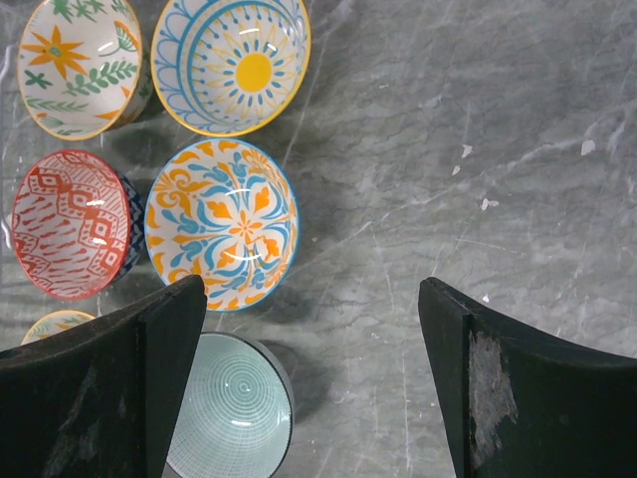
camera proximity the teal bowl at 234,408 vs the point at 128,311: The point at 128,311
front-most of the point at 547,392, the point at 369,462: The point at 547,392
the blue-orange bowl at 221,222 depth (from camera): 0.32 meters
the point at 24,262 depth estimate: 0.32 meters
